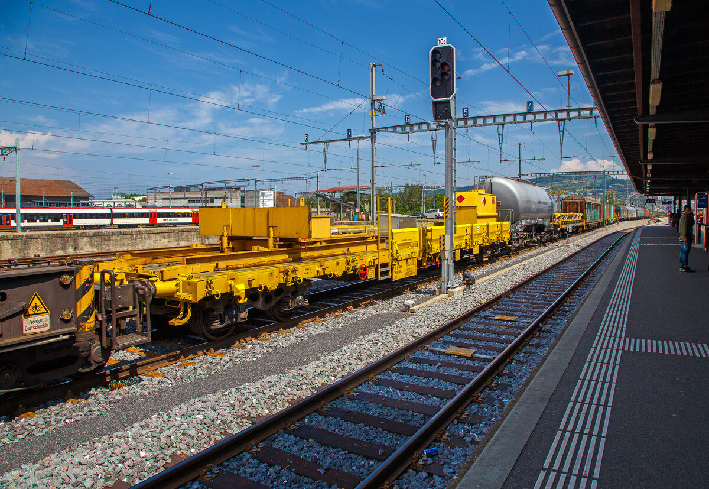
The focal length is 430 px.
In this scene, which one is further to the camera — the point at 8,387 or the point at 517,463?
the point at 8,387

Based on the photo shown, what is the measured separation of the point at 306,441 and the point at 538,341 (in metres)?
4.37

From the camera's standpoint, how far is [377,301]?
975cm

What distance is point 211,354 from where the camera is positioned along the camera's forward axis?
605 cm

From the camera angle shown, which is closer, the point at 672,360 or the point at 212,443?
the point at 212,443

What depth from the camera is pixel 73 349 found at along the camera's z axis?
4.51 meters

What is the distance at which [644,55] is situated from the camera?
754cm

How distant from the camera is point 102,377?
498 cm

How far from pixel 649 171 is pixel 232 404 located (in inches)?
1008

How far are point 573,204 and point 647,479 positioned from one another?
39.3 metres

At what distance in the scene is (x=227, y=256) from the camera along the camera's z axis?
7.12m

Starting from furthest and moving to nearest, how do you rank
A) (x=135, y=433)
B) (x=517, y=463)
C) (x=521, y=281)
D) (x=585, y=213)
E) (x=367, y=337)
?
(x=585, y=213) > (x=521, y=281) > (x=367, y=337) > (x=135, y=433) > (x=517, y=463)

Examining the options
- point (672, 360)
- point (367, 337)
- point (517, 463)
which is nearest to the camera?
point (517, 463)

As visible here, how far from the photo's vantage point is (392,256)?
9.84 meters

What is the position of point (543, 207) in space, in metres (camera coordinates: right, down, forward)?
(10.51, -2.07, 23.84)

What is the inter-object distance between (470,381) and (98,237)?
14.0 m

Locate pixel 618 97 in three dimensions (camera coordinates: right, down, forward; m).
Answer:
(6.44, -3.59, 10.45)

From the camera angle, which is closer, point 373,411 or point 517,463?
point 517,463

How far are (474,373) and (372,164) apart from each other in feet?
54.8

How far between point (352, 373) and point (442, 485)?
83.4 inches

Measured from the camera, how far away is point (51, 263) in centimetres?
463

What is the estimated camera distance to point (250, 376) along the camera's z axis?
535 centimetres

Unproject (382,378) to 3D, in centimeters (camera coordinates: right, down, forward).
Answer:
(34, 164, 525)
